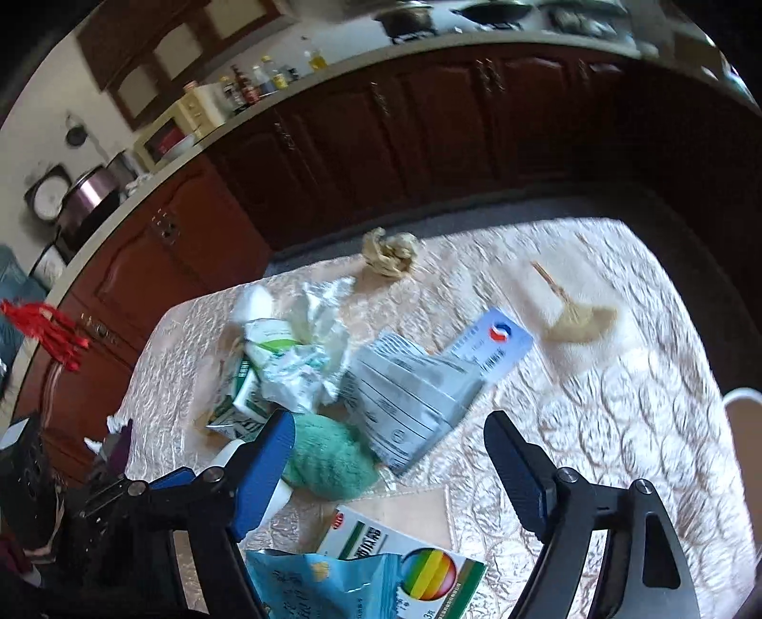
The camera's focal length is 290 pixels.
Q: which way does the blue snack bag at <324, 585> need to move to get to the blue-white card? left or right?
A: Right
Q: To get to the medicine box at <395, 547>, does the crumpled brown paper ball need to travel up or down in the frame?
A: Down
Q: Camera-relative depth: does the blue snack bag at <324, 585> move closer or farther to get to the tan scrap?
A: Farther
